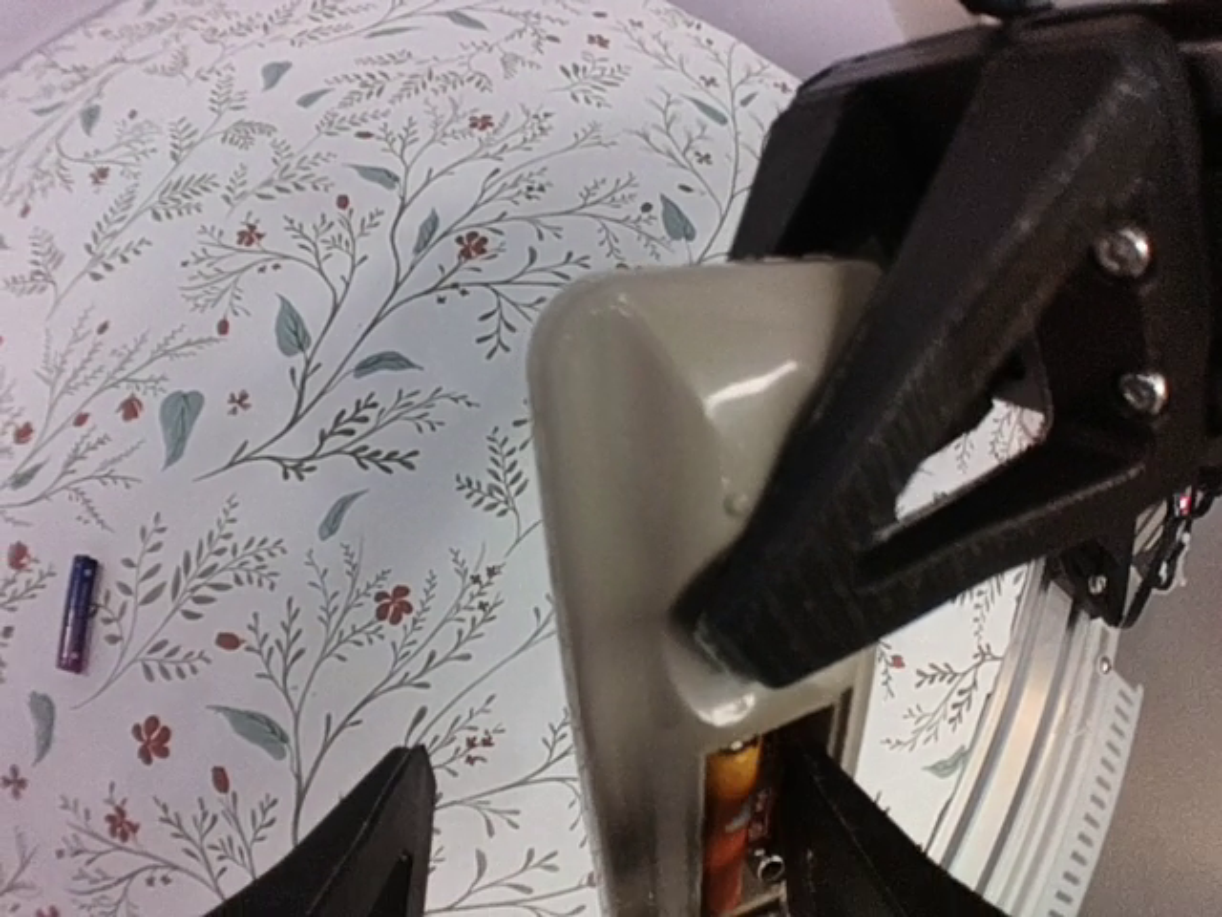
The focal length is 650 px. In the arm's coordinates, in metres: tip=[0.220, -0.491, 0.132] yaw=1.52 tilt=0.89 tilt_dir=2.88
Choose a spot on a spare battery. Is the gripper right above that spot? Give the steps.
Spare battery: at (77, 614)
Spot straight below the gripper: (608, 787)
Gap right in the image ≈ -0.164 m
Gap up in the image ≈ 0.027 m
Image right, in the arm's axes = (cos(yaw), sin(yaw)) = (cos(1.52), sin(1.52)) = (0.051, 0.999)
Image up, in the arm's axes = (-sin(yaw), cos(yaw)) = (-0.999, 0.051)
Move = gap right * image right + gap up * image up = -0.164 * (0.051, 0.999) + 0.027 * (-0.999, 0.051) = (-0.035, -0.162) m
New position = tip + move = (0.220, -0.491) + (-0.035, -0.162) = (0.185, -0.653) m
Length of the move = sqrt((-0.035)^2 + (-0.162)^2) = 0.166 m
Lined up (within 0.02 m)? 0.166 >= 0.02, so no
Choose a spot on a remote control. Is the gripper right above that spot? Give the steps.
Remote control: at (652, 497)
Spot straight below the gripper: (608, 787)
Gap right in the image ≈ -0.009 m (measured in the arm's xy plane; from this camera angle, the point appears right of the landing spot)
Gap up in the image ≈ 0.031 m
Image right, in the arm's axes = (cos(yaw), sin(yaw)) = (cos(1.52), sin(1.52)) = (0.051, 0.999)
Image up, in the arm's axes = (-sin(yaw), cos(yaw)) = (-0.999, 0.051)
Move = gap right * image right + gap up * image up = -0.009 * (0.051, 0.999) + 0.031 * (-0.999, 0.051) = (-0.031, -0.007) m
New position = tip + move = (0.220, -0.491) + (-0.031, -0.007) = (0.189, -0.498) m
Length of the move = sqrt((-0.031)^2 + (-0.007)^2) = 0.032 m
Lined up (within 0.02 m)? 0.032 >= 0.02, so no
